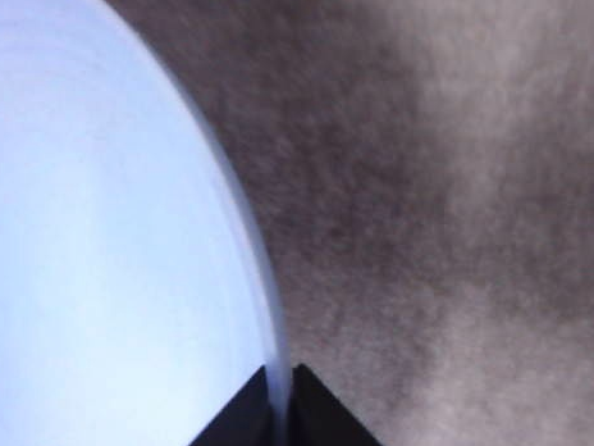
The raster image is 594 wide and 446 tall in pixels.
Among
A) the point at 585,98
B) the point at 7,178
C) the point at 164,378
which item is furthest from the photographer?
the point at 7,178

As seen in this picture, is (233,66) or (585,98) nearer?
(585,98)

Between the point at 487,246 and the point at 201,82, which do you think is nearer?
the point at 487,246

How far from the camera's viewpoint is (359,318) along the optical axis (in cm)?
15.6

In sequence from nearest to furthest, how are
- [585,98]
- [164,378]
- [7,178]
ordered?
[585,98] → [164,378] → [7,178]

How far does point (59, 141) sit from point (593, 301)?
5.43 inches

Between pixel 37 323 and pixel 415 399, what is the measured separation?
11.6 centimetres

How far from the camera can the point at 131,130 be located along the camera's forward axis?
0.139 metres

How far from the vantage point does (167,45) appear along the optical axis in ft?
0.579

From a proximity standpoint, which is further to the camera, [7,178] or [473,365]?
[7,178]

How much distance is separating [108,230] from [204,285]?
35mm

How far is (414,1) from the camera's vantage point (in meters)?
0.144

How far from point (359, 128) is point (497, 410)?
79 mm

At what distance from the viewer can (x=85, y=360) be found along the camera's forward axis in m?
0.169

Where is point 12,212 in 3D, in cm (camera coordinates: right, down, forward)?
(-8.6, -0.3, 17.3)

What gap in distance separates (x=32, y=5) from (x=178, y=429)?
111mm

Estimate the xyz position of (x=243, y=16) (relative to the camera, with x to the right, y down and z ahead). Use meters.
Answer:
(-0.015, -0.058, 0.164)

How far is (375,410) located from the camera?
0.156m

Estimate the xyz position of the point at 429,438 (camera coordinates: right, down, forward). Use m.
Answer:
(0.035, 0.056, 0.151)

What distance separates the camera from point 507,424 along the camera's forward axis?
0.467 feet

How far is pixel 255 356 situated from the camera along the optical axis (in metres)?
0.131

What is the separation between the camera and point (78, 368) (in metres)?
0.171

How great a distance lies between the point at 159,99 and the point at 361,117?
53 millimetres
